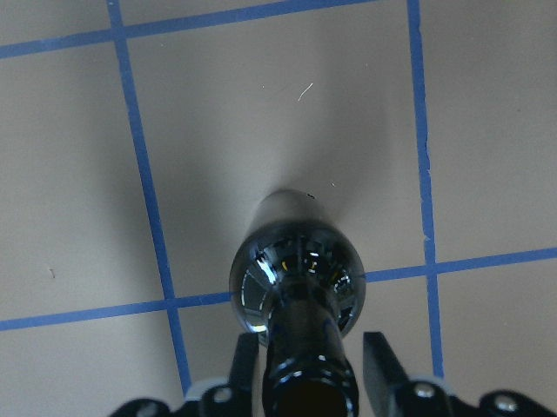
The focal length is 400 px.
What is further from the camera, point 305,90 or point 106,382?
point 106,382

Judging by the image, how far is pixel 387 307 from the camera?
37.2 cm

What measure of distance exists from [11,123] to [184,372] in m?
0.272

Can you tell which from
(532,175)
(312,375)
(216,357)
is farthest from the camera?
(216,357)

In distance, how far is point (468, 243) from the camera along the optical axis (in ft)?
1.185

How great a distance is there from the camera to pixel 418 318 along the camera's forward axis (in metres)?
0.374

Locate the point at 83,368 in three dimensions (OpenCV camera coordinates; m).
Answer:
(-0.192, 0.157, 0.385)

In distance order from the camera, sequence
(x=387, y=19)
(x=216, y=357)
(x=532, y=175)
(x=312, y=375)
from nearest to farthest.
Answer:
1. (x=312, y=375)
2. (x=387, y=19)
3. (x=532, y=175)
4. (x=216, y=357)

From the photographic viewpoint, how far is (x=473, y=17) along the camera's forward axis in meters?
0.327

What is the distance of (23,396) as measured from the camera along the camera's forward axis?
0.391m

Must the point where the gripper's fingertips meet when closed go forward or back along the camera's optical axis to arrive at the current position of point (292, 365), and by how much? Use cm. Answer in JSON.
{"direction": "back", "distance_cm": 3.5}

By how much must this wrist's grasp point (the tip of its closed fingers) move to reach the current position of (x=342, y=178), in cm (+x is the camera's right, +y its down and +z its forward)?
(4.0, -8.4, 19.1)

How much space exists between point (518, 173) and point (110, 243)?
36.6 centimetres

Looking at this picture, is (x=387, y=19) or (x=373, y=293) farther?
(x=373, y=293)

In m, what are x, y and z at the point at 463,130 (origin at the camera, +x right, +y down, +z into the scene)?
(0.153, -0.064, 0.343)

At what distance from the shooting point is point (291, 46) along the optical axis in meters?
0.331

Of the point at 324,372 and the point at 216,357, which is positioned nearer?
the point at 324,372

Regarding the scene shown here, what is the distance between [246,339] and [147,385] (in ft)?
0.972

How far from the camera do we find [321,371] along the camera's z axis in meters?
0.122

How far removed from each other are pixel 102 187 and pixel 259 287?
223 millimetres

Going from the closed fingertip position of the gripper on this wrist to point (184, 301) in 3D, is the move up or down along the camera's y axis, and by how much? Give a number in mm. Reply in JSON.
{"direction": "down", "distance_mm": 28}

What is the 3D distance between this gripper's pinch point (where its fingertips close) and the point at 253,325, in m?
0.047

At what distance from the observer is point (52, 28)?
329 mm

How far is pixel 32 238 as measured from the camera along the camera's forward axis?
14.24 inches

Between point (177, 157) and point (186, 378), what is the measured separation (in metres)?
0.212

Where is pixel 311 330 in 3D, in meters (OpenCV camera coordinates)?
(0.010, 0.045, 0.143)

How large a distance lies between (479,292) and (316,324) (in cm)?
28.1
